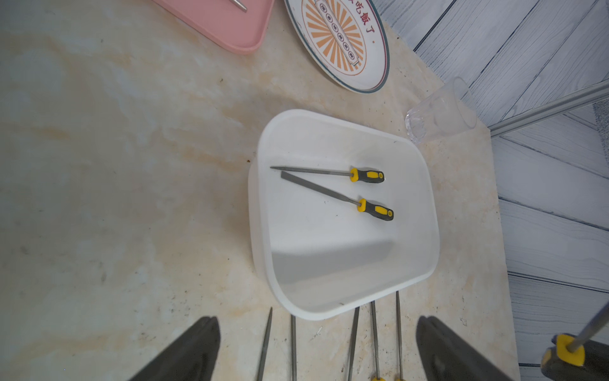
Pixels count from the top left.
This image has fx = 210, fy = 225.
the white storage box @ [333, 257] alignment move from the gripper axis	0.030 metres to the right, then 0.089 metres down
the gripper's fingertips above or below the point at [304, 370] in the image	above
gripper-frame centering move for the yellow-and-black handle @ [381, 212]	0.102 metres to the right, then 0.063 metres down
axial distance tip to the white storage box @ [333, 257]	0.136 metres
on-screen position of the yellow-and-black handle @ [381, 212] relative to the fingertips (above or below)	above
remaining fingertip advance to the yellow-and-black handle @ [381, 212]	0.192 metres
